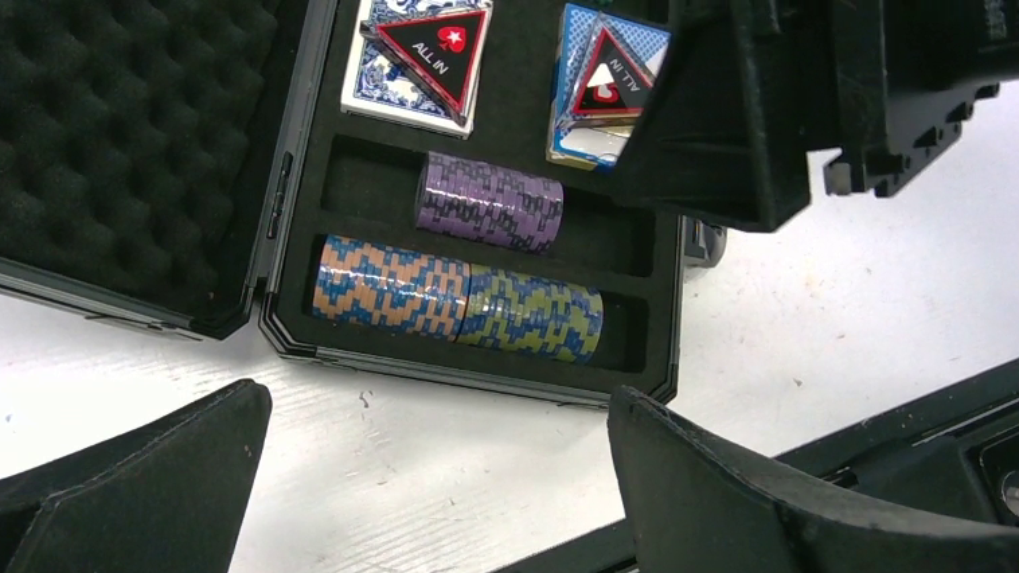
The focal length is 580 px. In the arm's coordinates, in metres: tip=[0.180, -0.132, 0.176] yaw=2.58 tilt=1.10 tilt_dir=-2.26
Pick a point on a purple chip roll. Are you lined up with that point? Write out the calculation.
Purple chip roll: pixel (492, 205)
Spot straight below the gripper: (371, 422)
Gap right in the image ≈ 0.046 m
Gap up in the image ≈ 0.099 m
Image right, in the arm's axes = (cos(yaw), sin(yaw)) = (cos(2.58), sin(2.58)) = (-0.846, 0.533)
Image up, in the arm's axes = (-sin(yaw), cos(yaw)) = (-0.533, -0.846)
Move = gap right × image right + gap up × image up = 0.046 × (-0.846, 0.533) + 0.099 × (-0.533, -0.846) = (-0.092, -0.059) m
Goal = tip + move = (0.180, -0.132) + (-0.092, -0.059) = (0.088, -0.191) m
Distance to move = √((-0.092)² + (-0.059)²) = 0.109 m
Lined up (within 0.02 m)? 0.109 ≥ 0.02, so no
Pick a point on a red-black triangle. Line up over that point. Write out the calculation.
Red-black triangle: pixel (432, 43)
Spot straight below the gripper: (371, 422)
Gap right in the image ≈ 0.016 m
Gap up in the image ≈ 0.183 m
Image right, in the arm's axes = (cos(yaw), sin(yaw)) = (cos(2.58), sin(2.58)) = (-0.846, 0.533)
Image up, in the arm's axes = (-sin(yaw), cos(yaw)) = (-0.533, -0.846)
Move = gap right × image right + gap up × image up = 0.016 × (-0.846, 0.533) + 0.183 × (-0.533, -0.846) = (-0.111, -0.146) m
Goal = tip + move = (0.180, -0.132) + (-0.111, -0.146) = (0.069, -0.278) m
Distance to move = √((-0.111)² + (-0.146)²) = 0.183 m
Lined up to begin with (within 0.02 m)? 0.183 ≥ 0.02, so no
